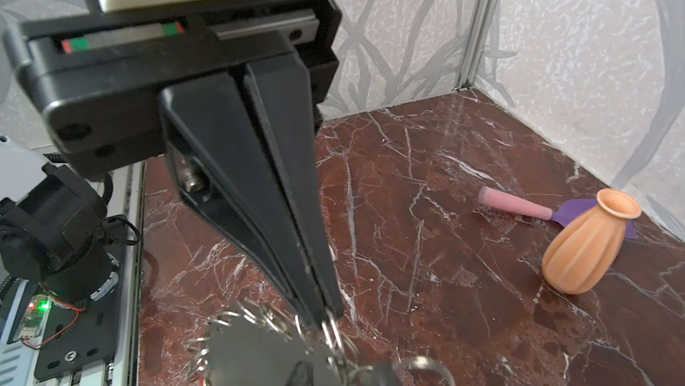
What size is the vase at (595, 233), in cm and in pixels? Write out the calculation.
Physical size ~ 12.6 cm
Edge pixels: (555, 288), (625, 193)
Size in the image = sqrt((625 - 555)**2 + (288 - 193)**2) = 118 px
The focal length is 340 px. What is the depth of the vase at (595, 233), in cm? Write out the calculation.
Depth = focal length * physical size / size in the image = 340 * 12.6 / 118 = 36.3 cm
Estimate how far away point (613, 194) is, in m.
0.35
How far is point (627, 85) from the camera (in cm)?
52.9
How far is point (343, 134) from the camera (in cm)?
64.7
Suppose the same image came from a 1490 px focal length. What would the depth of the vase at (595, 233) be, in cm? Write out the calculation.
Depth = focal length * physical size / size in the image = 1490 * 12.6 / 118 = 159.1 cm
